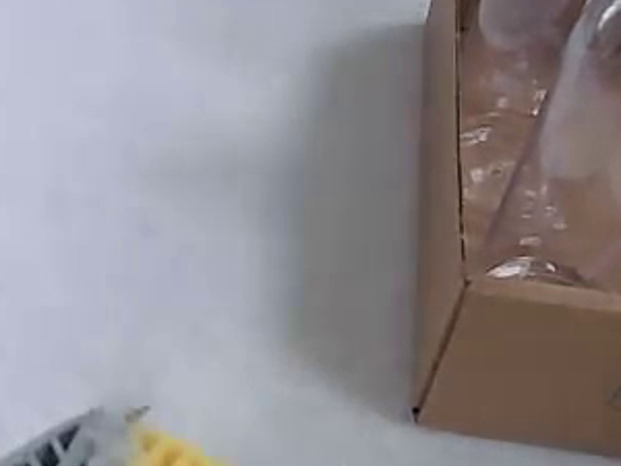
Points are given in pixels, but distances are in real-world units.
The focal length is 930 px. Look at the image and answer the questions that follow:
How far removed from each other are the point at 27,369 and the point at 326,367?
8.7 centimetres

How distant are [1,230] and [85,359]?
0.06 m

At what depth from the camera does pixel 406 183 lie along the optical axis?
12.88 inches

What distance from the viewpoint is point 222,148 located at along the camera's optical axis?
0.32 metres

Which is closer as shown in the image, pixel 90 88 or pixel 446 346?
pixel 446 346

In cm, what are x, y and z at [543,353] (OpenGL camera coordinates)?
(5.6, -2.9, -23.7)

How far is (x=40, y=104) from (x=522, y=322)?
189mm

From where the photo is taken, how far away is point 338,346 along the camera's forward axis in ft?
0.92

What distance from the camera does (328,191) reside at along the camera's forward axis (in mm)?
318

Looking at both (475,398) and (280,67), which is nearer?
(475,398)

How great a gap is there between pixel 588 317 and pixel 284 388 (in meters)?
0.09

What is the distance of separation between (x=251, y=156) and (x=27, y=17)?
11.3 cm

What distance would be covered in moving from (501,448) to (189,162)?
135mm

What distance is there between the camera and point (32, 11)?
36.1cm

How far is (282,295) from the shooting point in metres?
0.29

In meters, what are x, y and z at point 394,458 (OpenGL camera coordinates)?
(0.023, -0.062, -0.260)

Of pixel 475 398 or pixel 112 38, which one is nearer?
pixel 475 398

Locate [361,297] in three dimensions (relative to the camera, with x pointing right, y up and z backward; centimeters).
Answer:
(1.5, -2.0, -29.4)

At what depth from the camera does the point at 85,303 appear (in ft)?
0.91

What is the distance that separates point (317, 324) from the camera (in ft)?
0.94

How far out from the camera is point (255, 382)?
0.885 ft
